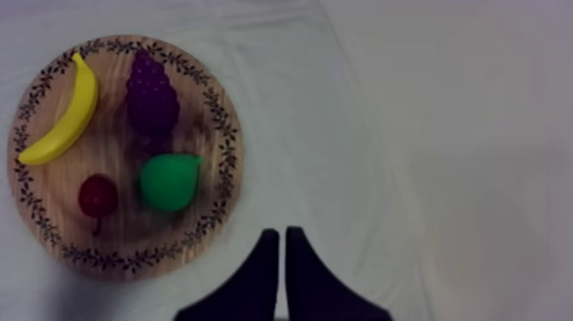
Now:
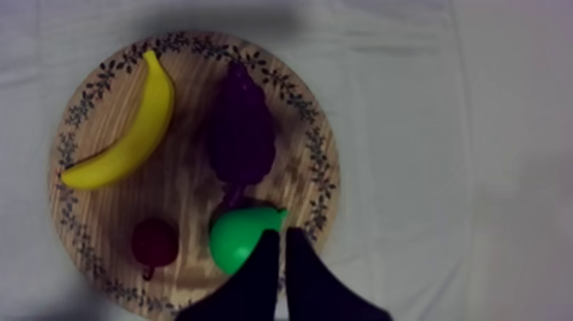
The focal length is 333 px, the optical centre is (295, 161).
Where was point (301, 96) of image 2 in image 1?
[193, 67]
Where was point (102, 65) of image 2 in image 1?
[42, 71]
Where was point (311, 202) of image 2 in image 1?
[220, 146]
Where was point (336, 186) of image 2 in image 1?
[238, 130]
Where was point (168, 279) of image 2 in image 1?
[115, 235]
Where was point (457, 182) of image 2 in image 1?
[351, 116]
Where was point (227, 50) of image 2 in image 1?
[132, 45]
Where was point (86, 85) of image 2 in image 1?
[32, 88]
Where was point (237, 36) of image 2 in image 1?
[138, 34]
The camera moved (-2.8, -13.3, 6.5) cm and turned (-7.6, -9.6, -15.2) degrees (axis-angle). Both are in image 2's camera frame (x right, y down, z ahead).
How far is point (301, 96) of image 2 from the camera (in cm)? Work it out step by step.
In image 1: (193, 67)
Lens distortion: too large to triangulate
Depth by eye: about 34.0 cm
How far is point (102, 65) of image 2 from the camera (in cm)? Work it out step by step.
In image 1: (42, 71)
Lens distortion: too large to triangulate
Depth by eye: about 27.0 cm
